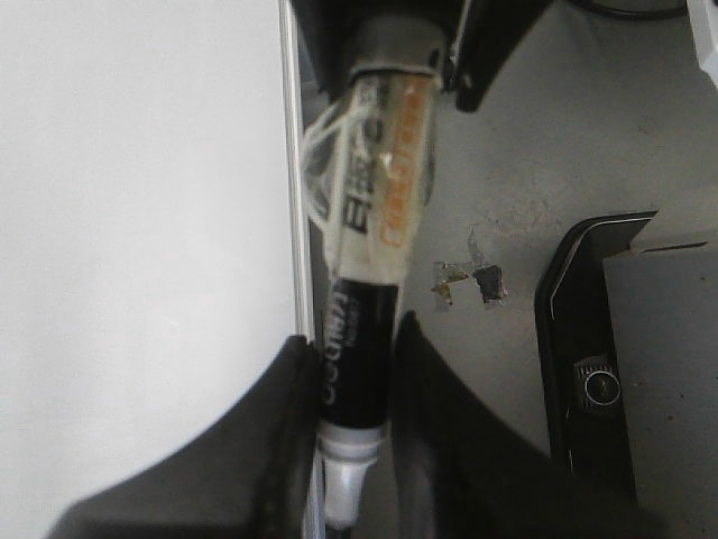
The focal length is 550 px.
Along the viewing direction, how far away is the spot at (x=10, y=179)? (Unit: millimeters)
Around 282 mm.
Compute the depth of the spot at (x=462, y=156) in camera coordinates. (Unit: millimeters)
Around 1044 mm.
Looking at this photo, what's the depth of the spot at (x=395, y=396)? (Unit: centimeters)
Around 11 cm.
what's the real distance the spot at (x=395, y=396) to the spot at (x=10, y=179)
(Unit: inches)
Around 10 in.
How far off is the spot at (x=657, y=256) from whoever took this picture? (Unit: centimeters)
Around 68 cm.
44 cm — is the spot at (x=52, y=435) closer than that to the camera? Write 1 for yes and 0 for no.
1
